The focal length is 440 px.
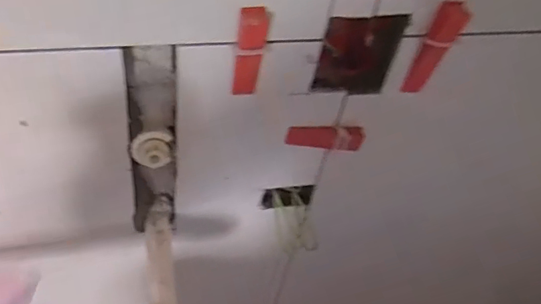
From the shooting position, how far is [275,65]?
37.5 centimetres

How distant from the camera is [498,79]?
1.004 m

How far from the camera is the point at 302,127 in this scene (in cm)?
42.8

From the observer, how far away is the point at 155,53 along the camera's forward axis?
35.4cm

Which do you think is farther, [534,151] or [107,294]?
[534,151]

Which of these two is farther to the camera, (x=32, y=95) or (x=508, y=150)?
(x=508, y=150)

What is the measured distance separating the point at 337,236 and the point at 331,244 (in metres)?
0.021

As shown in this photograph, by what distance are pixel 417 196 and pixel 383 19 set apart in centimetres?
96.8

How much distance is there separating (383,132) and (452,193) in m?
0.266

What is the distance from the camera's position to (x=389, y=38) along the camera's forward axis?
400 millimetres

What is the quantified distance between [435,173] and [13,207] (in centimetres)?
107.4

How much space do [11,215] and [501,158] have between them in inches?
39.84

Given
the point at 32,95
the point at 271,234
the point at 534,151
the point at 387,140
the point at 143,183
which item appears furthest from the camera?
the point at 387,140

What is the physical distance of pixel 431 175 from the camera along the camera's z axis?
49.05 inches

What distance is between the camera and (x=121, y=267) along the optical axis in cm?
51.8

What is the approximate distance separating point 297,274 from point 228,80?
0.624m

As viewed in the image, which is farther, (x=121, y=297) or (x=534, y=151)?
(x=534, y=151)

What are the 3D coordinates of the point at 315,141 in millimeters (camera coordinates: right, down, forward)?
(39, -9, 435)

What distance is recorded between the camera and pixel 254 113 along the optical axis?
40.2 centimetres

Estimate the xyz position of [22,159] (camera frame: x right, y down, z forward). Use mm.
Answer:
(-220, 5, 361)

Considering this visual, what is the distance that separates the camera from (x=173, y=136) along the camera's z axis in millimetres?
395

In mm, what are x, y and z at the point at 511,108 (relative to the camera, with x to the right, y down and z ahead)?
(475, -82, 995)

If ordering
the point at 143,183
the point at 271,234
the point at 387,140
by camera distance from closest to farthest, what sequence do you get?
1. the point at 143,183
2. the point at 271,234
3. the point at 387,140
